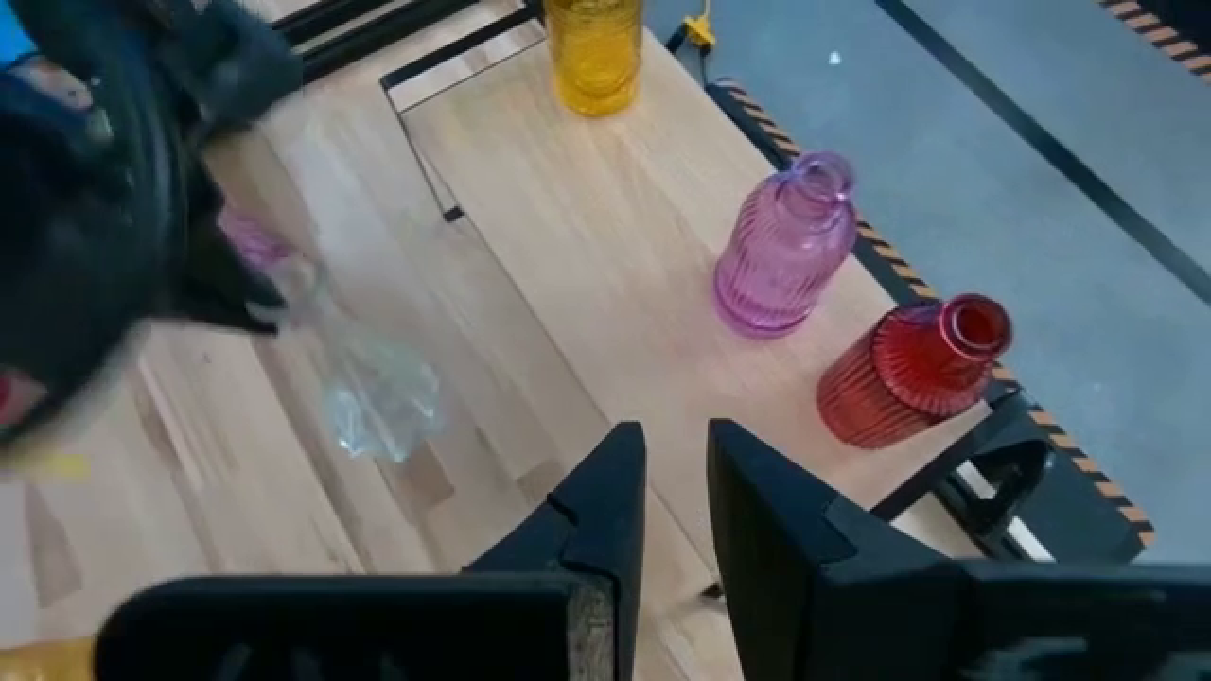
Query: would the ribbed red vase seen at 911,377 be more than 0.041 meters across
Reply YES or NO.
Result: YES.
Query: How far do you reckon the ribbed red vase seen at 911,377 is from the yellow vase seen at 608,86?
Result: 0.275 meters.
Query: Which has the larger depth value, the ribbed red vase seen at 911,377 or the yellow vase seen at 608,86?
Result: The yellow vase.
